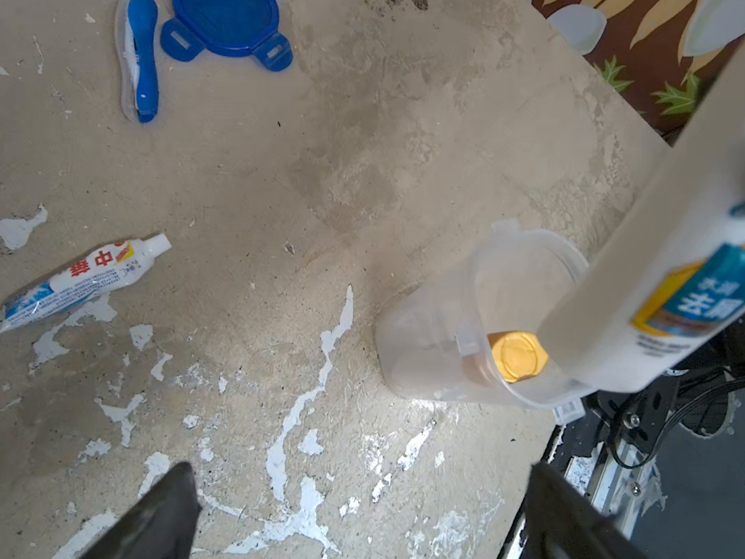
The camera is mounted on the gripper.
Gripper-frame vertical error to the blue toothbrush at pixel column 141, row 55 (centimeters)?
up 8.3 centimeters
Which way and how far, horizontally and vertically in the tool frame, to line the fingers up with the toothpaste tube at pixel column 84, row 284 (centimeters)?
left 16.7 centimeters and down 3.1 centimeters
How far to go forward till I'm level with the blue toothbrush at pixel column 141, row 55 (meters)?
0.266 meters
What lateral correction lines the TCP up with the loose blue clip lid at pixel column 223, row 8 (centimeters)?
left 11.7 centimeters
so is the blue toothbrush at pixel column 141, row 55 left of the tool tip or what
yes
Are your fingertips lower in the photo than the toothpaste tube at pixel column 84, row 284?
yes
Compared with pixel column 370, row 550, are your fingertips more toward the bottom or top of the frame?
top
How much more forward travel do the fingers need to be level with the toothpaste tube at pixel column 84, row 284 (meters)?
0.146 meters
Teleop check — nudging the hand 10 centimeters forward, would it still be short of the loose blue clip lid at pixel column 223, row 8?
yes
